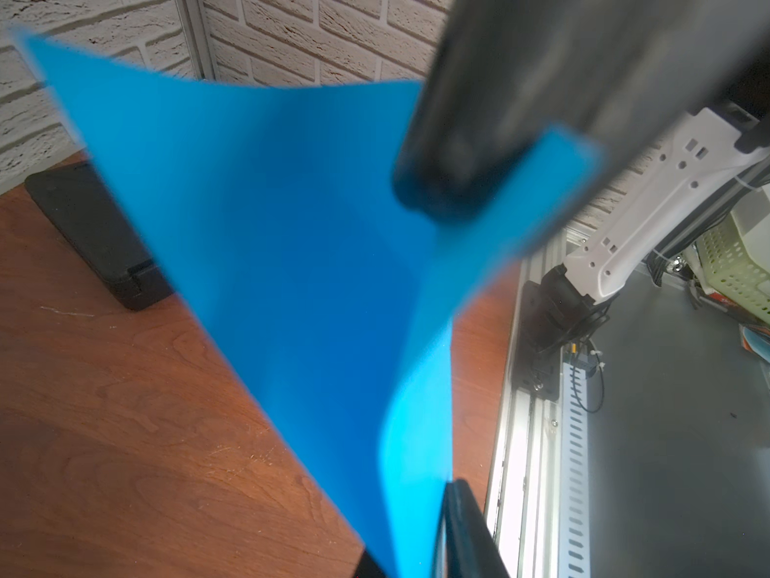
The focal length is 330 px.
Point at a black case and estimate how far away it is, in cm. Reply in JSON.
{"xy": [67, 191], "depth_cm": 38.7}
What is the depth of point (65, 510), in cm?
28.8
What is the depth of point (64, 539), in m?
0.28
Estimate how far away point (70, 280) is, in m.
0.39
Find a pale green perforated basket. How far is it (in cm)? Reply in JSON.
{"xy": [735, 275], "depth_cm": 63.5}
